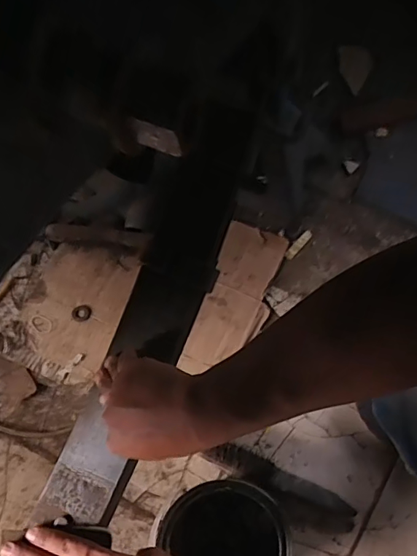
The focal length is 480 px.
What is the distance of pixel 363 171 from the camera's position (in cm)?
82.7

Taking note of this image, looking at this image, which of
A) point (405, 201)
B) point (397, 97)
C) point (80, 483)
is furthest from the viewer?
point (397, 97)

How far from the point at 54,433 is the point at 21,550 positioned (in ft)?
1.017

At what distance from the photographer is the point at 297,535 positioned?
23.97 inches

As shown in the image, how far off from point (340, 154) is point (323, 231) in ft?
0.423

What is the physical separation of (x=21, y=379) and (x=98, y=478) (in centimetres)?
34.9

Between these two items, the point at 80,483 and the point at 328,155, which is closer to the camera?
the point at 80,483

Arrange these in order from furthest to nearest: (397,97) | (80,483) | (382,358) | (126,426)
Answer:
(397,97) > (80,483) > (126,426) > (382,358)

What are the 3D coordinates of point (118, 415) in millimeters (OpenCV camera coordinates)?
(-70, 110, 370)

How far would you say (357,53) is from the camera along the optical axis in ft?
2.998

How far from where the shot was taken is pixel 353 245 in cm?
78.6

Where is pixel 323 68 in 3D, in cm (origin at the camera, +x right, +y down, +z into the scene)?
(22.1, -37.5, 96.5)

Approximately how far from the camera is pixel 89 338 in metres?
0.748

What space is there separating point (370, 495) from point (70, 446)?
42.8cm

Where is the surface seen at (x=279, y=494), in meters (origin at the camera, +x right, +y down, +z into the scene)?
(0.100, 0.304, 0.623)

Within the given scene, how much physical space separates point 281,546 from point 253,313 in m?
0.364

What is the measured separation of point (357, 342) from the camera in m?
0.283

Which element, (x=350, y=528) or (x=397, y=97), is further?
(x=397, y=97)

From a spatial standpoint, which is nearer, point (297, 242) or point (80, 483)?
point (80, 483)

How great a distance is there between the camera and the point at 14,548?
1.333 feet

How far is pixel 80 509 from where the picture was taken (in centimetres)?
42.7

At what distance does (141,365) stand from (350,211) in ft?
1.793

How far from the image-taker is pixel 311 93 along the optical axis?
0.928m
